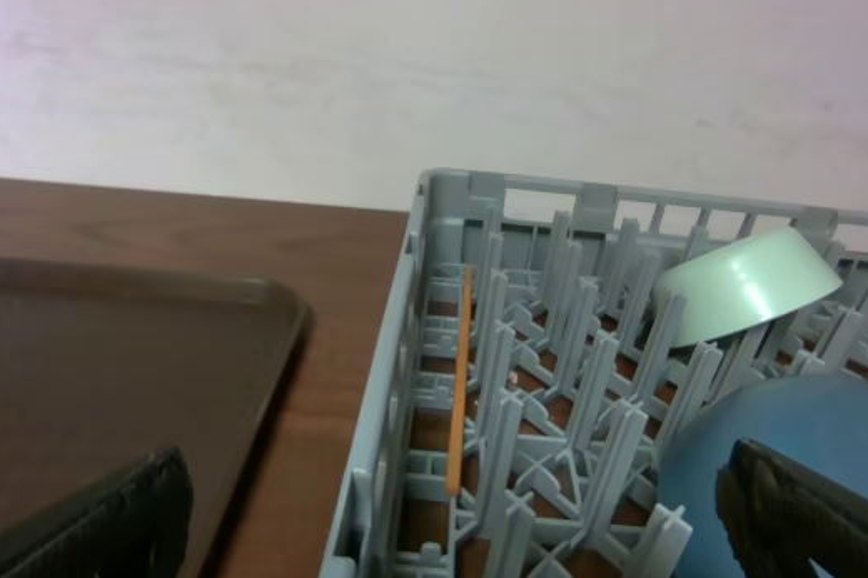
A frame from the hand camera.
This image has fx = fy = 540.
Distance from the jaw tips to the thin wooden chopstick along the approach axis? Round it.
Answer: 6 inches
